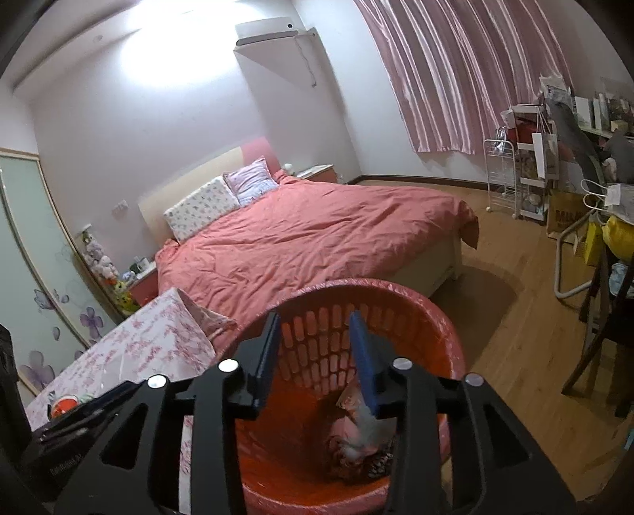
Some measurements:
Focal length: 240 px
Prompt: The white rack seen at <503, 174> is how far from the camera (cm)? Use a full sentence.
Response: Along the camera's viewing axis, the white rack seen at <503, 174> is 152.1 centimeters out.

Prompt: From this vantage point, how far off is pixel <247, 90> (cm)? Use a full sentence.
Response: From the lens, pixel <247, 90> is about 210.6 centimeters away.

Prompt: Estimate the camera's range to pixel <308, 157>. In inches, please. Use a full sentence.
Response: The distance from the camera to pixel <308, 157> is 105.7 inches.

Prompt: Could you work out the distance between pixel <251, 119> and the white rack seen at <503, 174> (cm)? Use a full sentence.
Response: The actual distance between pixel <251, 119> and the white rack seen at <503, 174> is close to 249.4 centimeters.

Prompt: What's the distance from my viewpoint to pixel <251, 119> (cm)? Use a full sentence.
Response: The estimated depth of pixel <251, 119> from the camera is 223.4 centimeters.

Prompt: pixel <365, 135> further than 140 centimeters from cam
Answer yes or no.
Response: yes

